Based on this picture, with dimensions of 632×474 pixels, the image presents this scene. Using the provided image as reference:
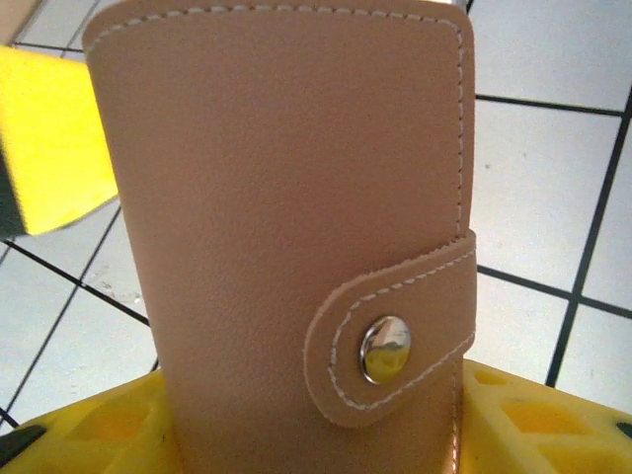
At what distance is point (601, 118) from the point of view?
20.0cm

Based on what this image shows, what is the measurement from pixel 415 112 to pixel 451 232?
22mm

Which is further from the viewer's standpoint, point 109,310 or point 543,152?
point 109,310

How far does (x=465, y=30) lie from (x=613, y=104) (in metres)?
0.191

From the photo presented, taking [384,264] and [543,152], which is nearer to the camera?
[384,264]

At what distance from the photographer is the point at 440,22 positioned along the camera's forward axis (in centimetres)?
6.1

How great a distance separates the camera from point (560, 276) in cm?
18.1

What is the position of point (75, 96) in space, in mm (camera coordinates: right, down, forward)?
(-72, -43, 115)

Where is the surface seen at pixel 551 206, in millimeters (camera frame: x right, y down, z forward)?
(118, -17, 193)

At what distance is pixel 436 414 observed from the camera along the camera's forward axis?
0.073m

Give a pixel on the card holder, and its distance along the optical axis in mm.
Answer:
(276, 197), 56 mm

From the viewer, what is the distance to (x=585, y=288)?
0.176 meters

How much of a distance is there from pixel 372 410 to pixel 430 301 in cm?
2.0

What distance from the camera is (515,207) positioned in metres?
0.199

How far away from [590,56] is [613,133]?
0.051m

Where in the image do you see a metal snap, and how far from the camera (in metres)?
(385, 349), 0.060 metres

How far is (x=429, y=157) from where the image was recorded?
0.064 m

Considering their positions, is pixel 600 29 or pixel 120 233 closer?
pixel 600 29

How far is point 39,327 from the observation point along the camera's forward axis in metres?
0.286
